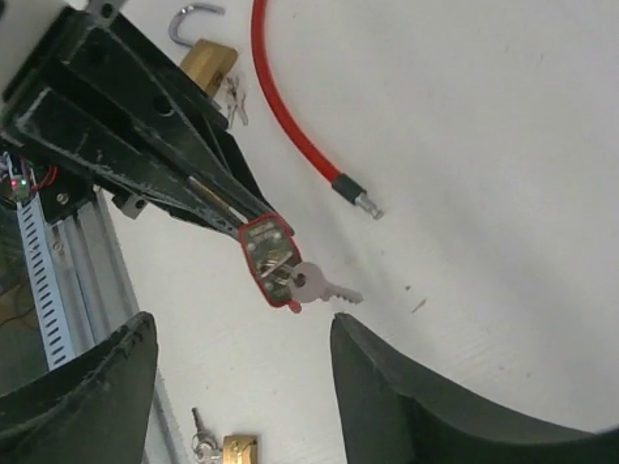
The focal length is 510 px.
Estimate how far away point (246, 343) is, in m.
0.44
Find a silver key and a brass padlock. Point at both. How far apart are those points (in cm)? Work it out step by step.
Silver key: at (310, 285), depth ≈ 17.6 cm
Brass padlock: at (238, 447), depth ≈ 40.7 cm
Offset across the image ≈ 14.4 cm
Depth offset = 40.7 − 17.6 = 23.1 cm
Distance = √(offset across the image² + depth offset²) = √(14.4² + 23.1²) = 27.2 cm
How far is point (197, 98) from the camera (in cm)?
25.7
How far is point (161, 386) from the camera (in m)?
0.47
